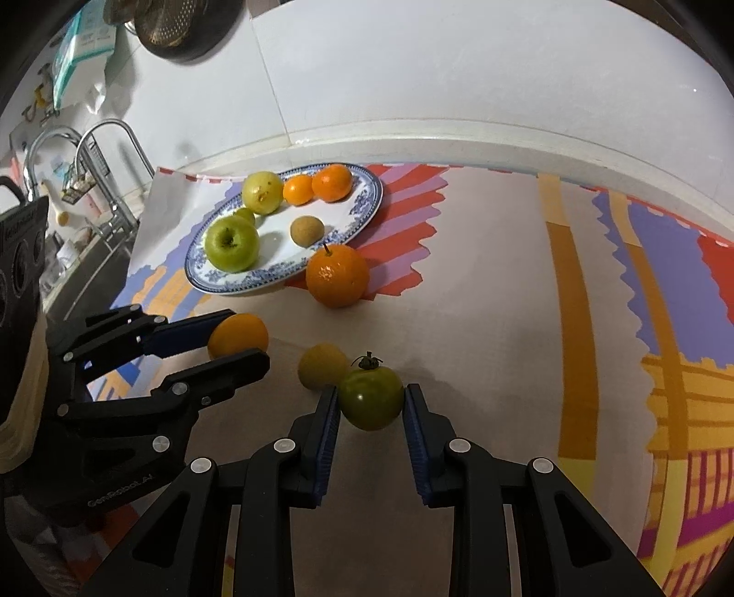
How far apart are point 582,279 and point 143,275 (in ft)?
1.584

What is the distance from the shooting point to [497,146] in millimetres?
233

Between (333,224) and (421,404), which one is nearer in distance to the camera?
(421,404)

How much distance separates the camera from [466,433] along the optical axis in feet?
0.407

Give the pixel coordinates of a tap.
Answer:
(106,186)

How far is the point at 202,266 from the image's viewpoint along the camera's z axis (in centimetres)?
23.9

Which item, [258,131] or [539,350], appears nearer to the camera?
[539,350]

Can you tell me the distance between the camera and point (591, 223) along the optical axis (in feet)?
0.646

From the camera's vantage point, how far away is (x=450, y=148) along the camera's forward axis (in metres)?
0.257

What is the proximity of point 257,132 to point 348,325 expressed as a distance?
1.113ft

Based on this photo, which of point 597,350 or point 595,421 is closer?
point 595,421

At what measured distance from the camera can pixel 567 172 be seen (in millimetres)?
218

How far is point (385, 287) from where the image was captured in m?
0.190

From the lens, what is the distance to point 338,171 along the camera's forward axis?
250 mm

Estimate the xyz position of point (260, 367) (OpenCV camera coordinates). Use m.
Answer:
(-0.053, 0.025, 0.126)

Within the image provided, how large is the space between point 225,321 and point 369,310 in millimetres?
88

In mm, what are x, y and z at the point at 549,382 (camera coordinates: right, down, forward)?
(97, 36, 129)

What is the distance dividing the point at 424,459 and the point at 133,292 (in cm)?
38.7

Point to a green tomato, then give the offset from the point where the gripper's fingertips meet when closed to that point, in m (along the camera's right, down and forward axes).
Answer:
[371, 397], offset (-0.001, -0.005, -0.024)
